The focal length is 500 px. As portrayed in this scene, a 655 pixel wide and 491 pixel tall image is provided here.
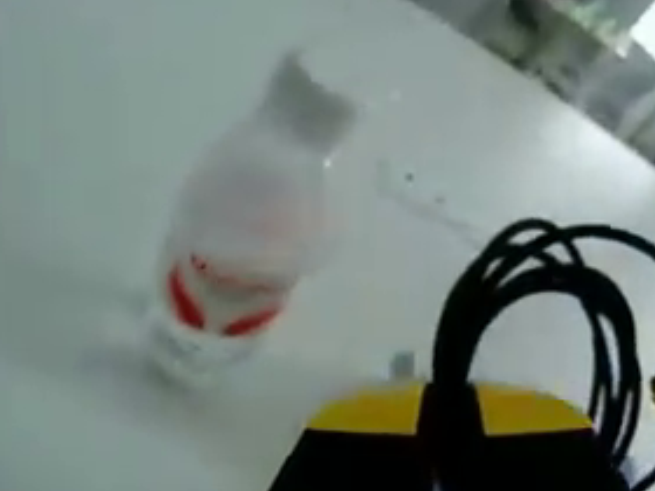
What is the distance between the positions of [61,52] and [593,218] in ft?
2.183

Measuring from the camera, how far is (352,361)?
307 millimetres

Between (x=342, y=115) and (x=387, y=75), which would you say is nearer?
(x=342, y=115)

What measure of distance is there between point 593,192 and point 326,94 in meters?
0.687

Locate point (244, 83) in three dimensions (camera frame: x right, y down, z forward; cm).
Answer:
(-8.0, -14.5, 43.6)

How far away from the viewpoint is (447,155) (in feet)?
1.752

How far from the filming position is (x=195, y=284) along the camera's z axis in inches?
7.06

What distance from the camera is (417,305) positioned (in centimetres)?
36.3

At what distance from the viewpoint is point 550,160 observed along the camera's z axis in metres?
0.681

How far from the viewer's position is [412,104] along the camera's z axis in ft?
1.889

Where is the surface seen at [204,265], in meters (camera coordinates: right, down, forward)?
(-0.043, 0.008, 0.172)

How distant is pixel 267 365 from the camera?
0.278m

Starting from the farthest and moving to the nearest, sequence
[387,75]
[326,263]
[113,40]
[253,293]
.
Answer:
[387,75] > [113,40] > [326,263] > [253,293]

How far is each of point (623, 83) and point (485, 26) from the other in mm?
1967

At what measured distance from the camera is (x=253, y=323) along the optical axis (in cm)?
19.8

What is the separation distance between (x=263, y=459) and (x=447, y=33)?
839 millimetres

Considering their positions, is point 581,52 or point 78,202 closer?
point 78,202

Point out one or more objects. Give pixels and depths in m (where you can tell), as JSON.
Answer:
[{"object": "clear water bottle", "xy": [237, 237]}, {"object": "flat white strip", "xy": [422, 188], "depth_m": 0.466}]
